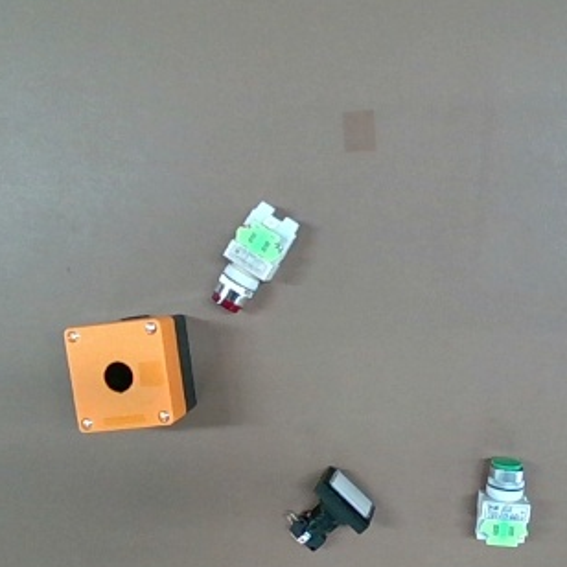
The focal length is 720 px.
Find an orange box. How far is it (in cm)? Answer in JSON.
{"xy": [131, 378], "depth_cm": 52.3}
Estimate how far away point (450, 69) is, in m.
0.529
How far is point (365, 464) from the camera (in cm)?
57.6
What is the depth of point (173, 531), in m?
0.593
